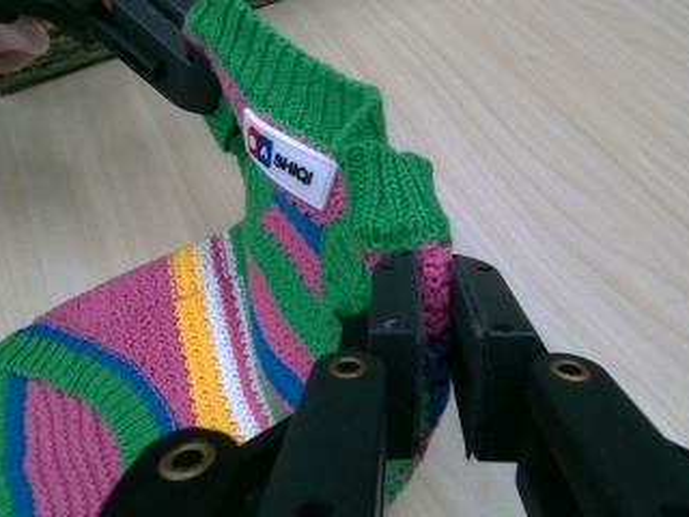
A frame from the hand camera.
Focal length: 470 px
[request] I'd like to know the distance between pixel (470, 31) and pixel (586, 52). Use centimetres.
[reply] 7.9
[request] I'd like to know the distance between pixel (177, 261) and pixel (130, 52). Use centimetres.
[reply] 10.2
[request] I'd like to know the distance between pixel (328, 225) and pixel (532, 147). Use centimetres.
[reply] 17.9
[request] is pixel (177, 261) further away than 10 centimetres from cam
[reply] yes
